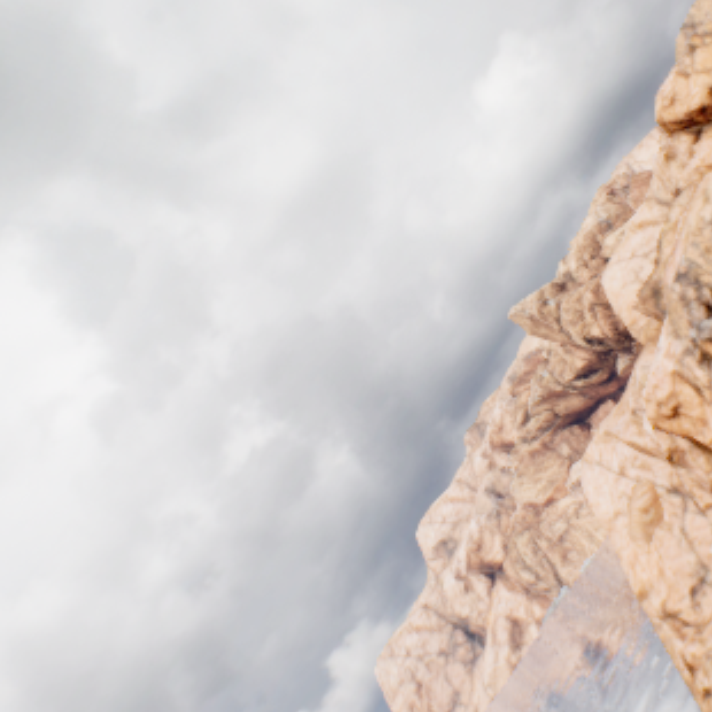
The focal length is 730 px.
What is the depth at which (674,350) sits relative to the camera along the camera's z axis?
51422 millimetres

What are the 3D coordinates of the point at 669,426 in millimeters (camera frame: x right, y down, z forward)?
(23558, 4738, 54145)

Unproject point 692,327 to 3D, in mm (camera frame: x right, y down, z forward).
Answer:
(22808, -2239, 47892)

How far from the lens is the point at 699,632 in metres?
68.3

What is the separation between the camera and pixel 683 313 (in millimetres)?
48649

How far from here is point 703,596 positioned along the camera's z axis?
6928cm

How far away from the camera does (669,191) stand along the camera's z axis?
68992 mm

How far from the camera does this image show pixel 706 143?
195ft

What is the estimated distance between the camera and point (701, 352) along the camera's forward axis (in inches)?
1876

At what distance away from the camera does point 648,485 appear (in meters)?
71.4

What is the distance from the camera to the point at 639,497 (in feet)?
236
